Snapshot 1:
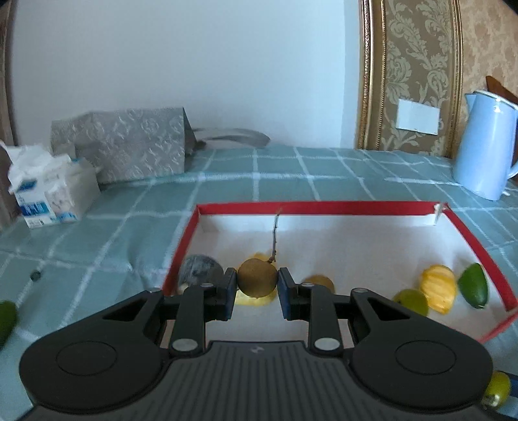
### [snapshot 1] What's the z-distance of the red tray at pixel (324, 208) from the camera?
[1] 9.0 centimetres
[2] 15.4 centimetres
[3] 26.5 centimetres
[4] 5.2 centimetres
[3]

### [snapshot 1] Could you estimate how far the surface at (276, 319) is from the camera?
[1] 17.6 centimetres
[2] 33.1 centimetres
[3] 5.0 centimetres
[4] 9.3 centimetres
[1]

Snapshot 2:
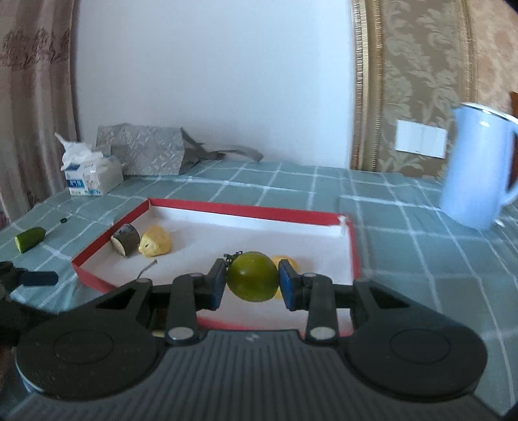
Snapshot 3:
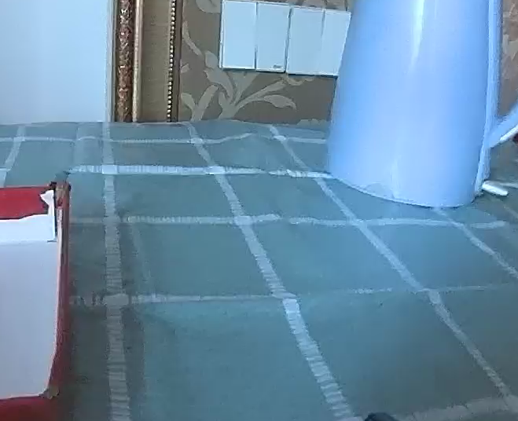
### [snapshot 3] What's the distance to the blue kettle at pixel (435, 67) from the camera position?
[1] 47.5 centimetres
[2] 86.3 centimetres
[1]

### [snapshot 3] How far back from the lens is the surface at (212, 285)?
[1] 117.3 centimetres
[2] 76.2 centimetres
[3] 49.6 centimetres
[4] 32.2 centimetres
[4]

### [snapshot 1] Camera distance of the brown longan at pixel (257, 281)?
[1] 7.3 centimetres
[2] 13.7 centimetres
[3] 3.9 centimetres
[2]

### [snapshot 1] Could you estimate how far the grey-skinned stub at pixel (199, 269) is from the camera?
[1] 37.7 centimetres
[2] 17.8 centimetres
[2]

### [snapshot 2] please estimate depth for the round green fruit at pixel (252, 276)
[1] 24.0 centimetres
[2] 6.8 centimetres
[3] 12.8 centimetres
[3]

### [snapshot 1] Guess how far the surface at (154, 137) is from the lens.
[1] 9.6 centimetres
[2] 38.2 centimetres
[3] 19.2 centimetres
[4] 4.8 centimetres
[2]

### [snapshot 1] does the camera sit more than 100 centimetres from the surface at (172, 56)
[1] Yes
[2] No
[2]

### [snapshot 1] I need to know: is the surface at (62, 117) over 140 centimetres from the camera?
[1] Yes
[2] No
[2]

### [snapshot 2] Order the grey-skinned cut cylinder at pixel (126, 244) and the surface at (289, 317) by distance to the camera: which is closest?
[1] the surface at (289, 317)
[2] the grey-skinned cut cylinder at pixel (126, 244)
[1]

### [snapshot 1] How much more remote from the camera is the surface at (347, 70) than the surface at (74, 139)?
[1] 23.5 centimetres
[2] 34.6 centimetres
[1]

